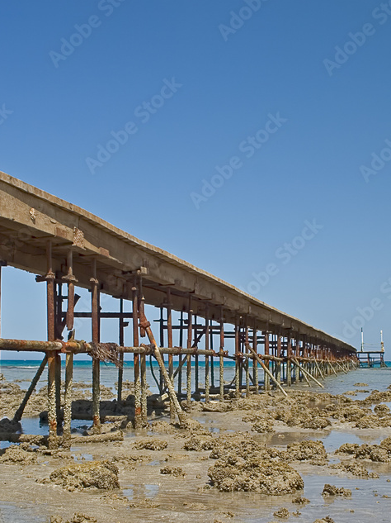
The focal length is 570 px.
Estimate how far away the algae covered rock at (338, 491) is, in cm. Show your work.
Opposite edges: (322, 489), (351, 494)
Real size: about 33.9 cm
Size in pixels = sqrt((351 - 322)^2 + (494 - 489)^2) = 29 px
Depth = focal length * real size / size in pixels = 570 * 33.9 / 29 = 666.3 cm
